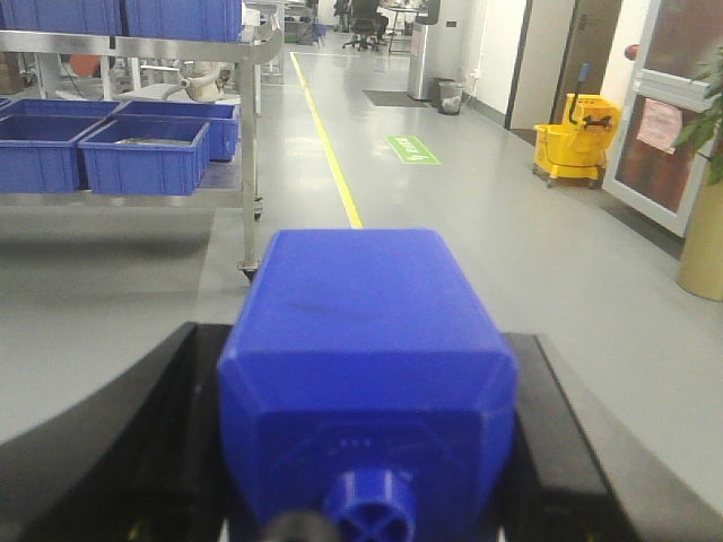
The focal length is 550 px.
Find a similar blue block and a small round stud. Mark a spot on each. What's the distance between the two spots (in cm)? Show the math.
Similar blue block: pixel (362, 316), depth ≈ 9.0 cm
Small round stud: pixel (371, 508), depth ≈ 7.4 cm
Offset across the image ≈ 2.3 cm
Depth offset = 9.0 − 7.4 = 1.6 cm
Straight-line distance = √(offset across the image² + depth offset²) = √(2.3² + 1.6²) = 2.8 cm
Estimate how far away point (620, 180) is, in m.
2.998
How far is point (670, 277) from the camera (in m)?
2.374
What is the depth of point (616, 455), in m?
0.076
